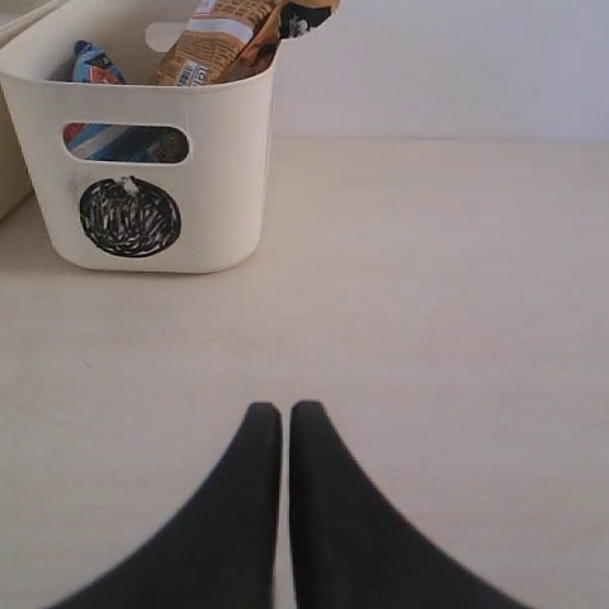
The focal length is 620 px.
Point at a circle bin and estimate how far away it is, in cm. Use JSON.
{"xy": [188, 216], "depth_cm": 42.4}
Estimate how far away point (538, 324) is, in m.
0.423
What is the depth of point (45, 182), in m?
0.416
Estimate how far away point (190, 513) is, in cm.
7.8
